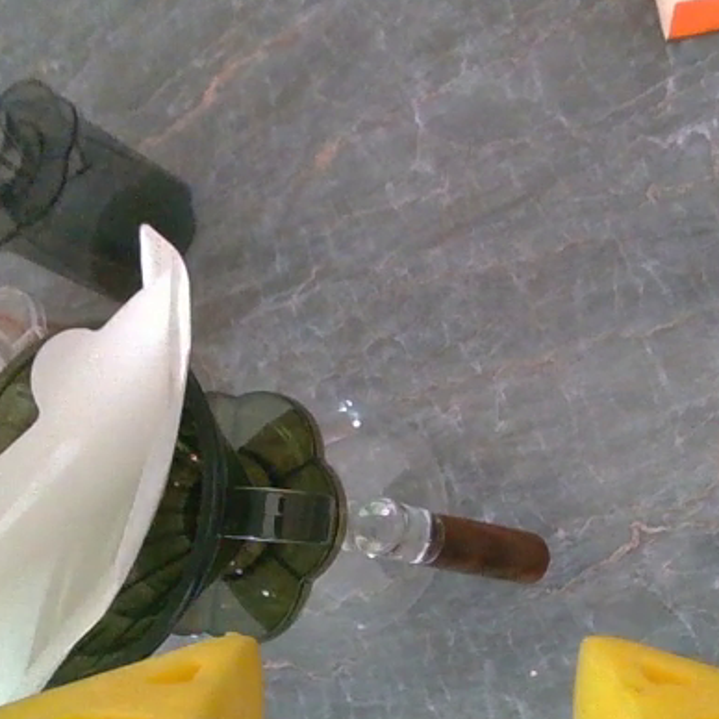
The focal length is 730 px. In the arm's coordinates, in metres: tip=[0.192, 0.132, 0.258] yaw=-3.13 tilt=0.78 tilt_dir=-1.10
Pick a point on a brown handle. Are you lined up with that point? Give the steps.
Brown handle: pixel (484, 549)
Where the gripper would land, going straight down: (649, 599)
Gap right in the image ≈ -0.052 m
Gap up in the image ≈ 0.021 m
Image right, in the arm's axes = (cos(yaw), sin(yaw)) = (cos(-3.13), sin(-3.13)) = (-1.000, -0.012)
Image up, in the arm's axes = (-sin(yaw), cos(yaw)) = (0.012, -1.000)
Move = gap right · image right + gap up · image up = -0.052 · (-1.000, -0.012) + 0.021 · (0.012, -1.000) = (0.052, -0.020) m
Target = tip + move = (0.192, 0.132) + (0.052, -0.020) = (0.244, 0.112) m
Distance to move = √(0.052² + (-0.020)²) = 0.056 m
Lined up (within 0.02 m)? 0.056 ≥ 0.02, so no
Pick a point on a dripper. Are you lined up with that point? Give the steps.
Dripper: pixel (234, 517)
Where the gripper would land, going straight down: (649, 599)
Gap right in the image ≈ -0.085 m
Gap up in the image ≈ 0.027 m
Image right, in the arm's axes = (cos(yaw), sin(yaw)) = (cos(-3.13), sin(-3.13)) = (-1.000, -0.012)
Image up, in the arm's axes = (-sin(yaw), cos(yaw)) = (0.012, -1.000)
Move = gap right · image right + gap up · image up = -0.085 · (-1.000, -0.012) + 0.027 · (0.012, -1.000) = (0.085, -0.026) m
Target = tip + move = (0.192, 0.132) + (0.085, -0.026) = (0.277, 0.106) m
Distance to move = √(0.085² + (-0.026)²) = 0.089 m
Lined up (within 0.02 m)? 0.089 ≥ 0.02, so no
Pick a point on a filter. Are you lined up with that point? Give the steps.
Filter: pixel (76, 499)
Where the gripper would land, going straight down: (649, 599)
Gap right in the image ≈ -0.097 m
Gap up in the image ≈ 0.029 m
Image right, in the arm's axes = (cos(yaw), sin(yaw)) = (cos(-3.13), sin(-3.13)) = (-1.000, -0.012)
Image up, in the arm's axes = (-sin(yaw), cos(yaw)) = (0.012, -1.000)
Move = gap right · image right + gap up · image up = -0.097 · (-1.000, -0.012) + 0.029 · (0.012, -1.000) = (0.097, -0.028) m
Target = tip + move = (0.192, 0.132) + (0.097, -0.028) = (0.289, 0.104) m
Distance to move = √(0.097² + (-0.028)²) = 0.101 m
Lined up (within 0.02 m)? 0.101 ≥ 0.02, so no
